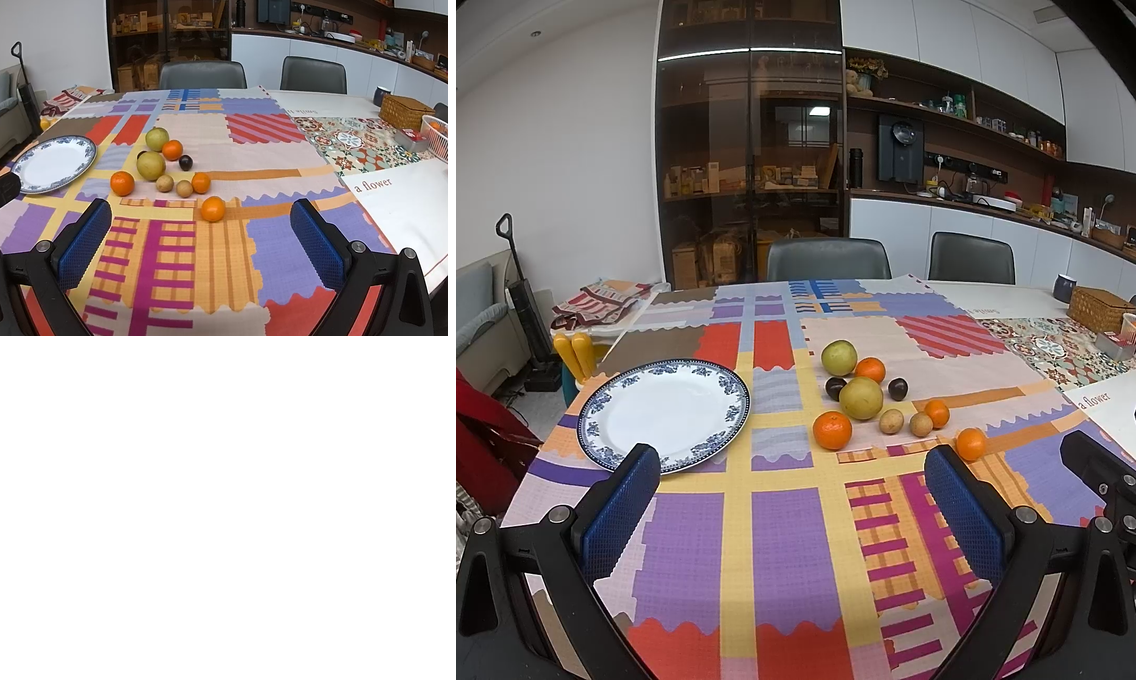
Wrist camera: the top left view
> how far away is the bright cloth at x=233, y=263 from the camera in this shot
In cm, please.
22.6 centimeters
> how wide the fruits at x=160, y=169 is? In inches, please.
2.0 inches
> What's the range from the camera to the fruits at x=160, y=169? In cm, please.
35.1 centimeters
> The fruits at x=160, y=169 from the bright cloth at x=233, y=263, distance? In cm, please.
19.0 centimeters
